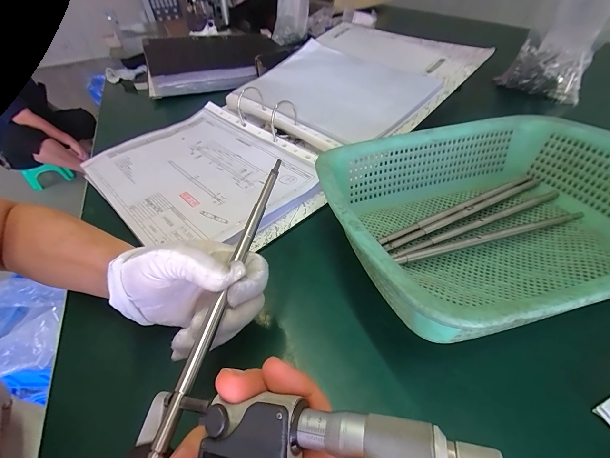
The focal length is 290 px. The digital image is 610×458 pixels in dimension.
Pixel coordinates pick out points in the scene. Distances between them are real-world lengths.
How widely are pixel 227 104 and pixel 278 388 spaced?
0.525 metres

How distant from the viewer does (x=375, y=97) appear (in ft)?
1.551

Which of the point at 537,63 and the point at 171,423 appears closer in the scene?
the point at 171,423

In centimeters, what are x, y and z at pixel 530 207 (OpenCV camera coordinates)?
(24.8, -2.4, 31.7)

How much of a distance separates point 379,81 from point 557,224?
1.108 feet

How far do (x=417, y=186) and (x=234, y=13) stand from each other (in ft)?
3.582

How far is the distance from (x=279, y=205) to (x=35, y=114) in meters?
1.593

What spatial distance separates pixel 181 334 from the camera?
0.184m

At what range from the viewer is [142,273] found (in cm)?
19.1

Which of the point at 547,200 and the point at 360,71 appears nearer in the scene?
the point at 547,200

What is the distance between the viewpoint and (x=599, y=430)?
0.181 metres

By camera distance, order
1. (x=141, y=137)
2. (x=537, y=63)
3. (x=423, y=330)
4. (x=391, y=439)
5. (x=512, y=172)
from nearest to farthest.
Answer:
(x=391, y=439) < (x=423, y=330) < (x=512, y=172) < (x=141, y=137) < (x=537, y=63)

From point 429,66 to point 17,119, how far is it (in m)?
1.668

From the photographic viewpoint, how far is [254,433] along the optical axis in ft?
0.384

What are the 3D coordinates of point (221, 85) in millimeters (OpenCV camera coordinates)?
(-186, -319, 644)

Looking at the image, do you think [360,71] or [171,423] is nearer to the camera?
[171,423]

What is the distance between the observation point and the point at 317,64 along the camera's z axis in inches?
21.70

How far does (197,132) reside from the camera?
18.51 inches

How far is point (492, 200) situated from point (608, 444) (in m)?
0.218

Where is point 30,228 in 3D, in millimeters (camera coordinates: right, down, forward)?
(-250, -1, 263)

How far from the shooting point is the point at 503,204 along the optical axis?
33.0 centimetres

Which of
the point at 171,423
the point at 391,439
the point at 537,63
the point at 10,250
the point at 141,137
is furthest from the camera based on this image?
the point at 537,63

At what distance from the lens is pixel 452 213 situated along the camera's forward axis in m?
0.310
